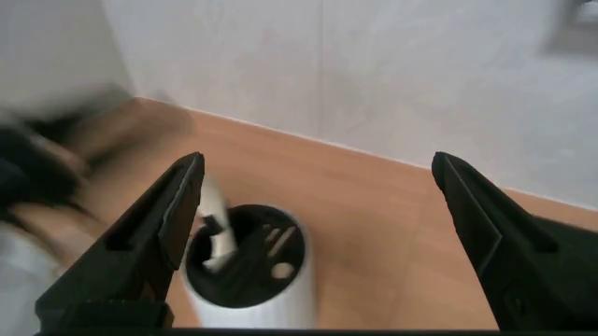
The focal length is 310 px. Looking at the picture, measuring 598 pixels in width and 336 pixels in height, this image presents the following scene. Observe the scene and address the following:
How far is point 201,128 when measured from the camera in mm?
1011

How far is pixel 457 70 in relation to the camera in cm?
60.3

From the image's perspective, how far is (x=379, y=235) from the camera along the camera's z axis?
2.097ft

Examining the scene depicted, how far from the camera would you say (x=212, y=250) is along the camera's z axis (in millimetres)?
383

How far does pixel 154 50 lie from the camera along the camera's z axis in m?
1.001

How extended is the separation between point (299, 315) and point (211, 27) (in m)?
0.772

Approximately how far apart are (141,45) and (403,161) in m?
0.924

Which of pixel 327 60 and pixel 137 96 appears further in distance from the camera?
pixel 137 96

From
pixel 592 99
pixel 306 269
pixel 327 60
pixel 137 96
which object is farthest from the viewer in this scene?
pixel 137 96

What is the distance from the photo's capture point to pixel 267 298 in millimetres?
327

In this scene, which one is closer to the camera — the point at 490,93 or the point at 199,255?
the point at 199,255

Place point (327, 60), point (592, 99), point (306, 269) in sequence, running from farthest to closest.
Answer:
point (327, 60) > point (592, 99) > point (306, 269)

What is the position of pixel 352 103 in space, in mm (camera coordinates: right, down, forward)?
(137, -160, 756)

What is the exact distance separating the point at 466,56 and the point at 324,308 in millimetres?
538

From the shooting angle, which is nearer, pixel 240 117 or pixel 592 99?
pixel 592 99

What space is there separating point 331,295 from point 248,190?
1.152ft

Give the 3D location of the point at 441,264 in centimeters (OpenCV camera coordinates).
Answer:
(27.4, 18.5, 57.5)

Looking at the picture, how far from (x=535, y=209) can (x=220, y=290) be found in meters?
0.688

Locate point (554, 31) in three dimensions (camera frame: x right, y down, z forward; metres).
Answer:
(0.430, -0.228, 0.503)

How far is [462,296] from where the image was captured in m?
0.521

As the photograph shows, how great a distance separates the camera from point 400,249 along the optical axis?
60.8cm

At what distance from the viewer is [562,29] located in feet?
1.631

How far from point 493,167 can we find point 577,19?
30.6cm
